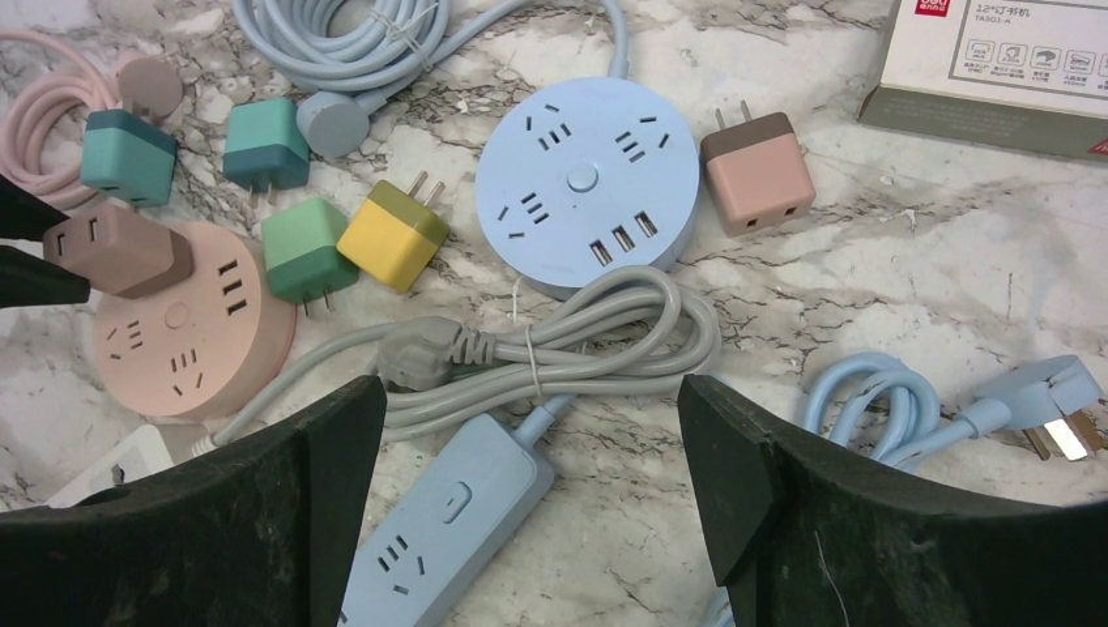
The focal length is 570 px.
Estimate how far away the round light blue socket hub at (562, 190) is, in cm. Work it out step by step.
True span: about 10.6 cm
Edges: (479, 214), (695, 153)
Span in pixels = sqrt((695 - 479)^2 + (214 - 153)^2) = 224 px
Depth = focal length * true span / span in pixels = 570 * 10.6 / 224 = 27.0 cm
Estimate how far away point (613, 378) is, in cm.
25.1
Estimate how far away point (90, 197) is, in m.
0.368
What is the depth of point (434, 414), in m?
0.253
